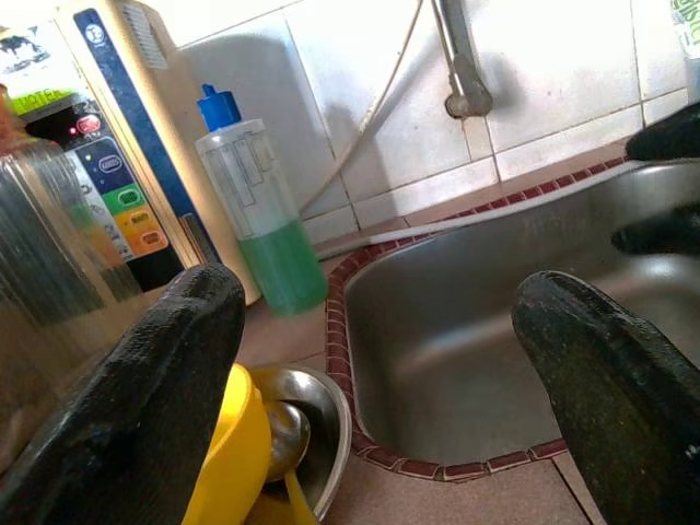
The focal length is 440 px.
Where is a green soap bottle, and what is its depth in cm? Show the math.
Location: (244, 170)
Edge pixels: (208, 84), (301, 311)
Apparent size = √((301 − 208)² + (311 − 84)²) = 245 px
Actual size ≈ 20.6 cm
Depth = focal length × actual size / apparent size = 440 × 20.6 / 245 = 37.0 cm
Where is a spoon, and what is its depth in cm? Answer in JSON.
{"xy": [290, 426], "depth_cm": 22.9}
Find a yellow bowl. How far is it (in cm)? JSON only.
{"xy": [236, 462], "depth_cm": 17.9}
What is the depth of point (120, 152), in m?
0.353
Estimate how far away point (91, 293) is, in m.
0.360
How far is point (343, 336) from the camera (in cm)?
35.7
